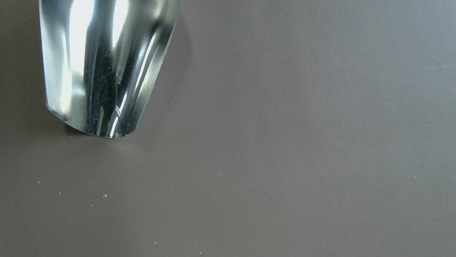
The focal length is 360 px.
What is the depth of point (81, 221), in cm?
28.7
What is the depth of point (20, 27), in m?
0.285
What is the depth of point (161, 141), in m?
0.287
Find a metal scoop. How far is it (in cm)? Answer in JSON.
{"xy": [108, 24], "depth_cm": 26.1}
